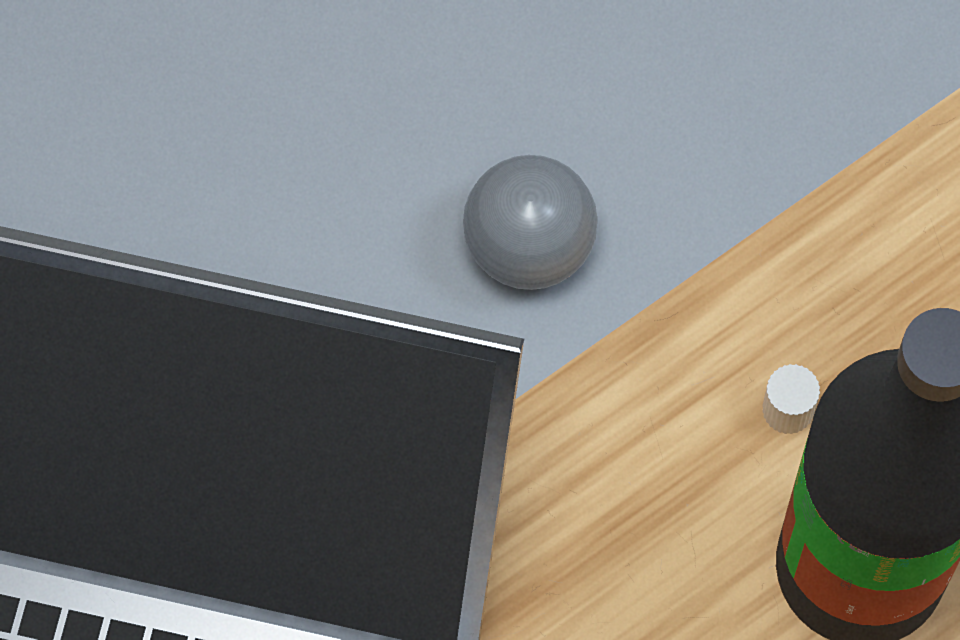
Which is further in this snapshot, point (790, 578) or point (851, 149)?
point (851, 149)

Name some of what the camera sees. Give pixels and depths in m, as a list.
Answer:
- ball [530,222]: 1.498 m

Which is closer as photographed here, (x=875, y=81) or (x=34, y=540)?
(x=34, y=540)

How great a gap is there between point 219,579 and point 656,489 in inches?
7.86

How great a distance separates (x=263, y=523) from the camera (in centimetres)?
144.2

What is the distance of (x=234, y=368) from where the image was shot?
4.532 ft

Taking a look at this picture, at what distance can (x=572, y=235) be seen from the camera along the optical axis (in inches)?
59.25

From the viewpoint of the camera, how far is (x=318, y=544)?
4.738 feet

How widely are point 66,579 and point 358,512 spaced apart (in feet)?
0.496

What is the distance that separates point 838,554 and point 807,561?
4.7 centimetres

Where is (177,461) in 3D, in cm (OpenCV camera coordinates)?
(-12.7, 5.9, 142.7)

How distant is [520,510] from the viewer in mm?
1515

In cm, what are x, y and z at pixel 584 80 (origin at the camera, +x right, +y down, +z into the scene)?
(4.9, -11.1, 158.3)

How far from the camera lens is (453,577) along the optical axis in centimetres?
144.1

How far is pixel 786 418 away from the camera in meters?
1.506

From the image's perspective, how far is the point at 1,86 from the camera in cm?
158.4

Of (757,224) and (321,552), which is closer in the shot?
(321,552)

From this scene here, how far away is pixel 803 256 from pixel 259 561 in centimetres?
29.1
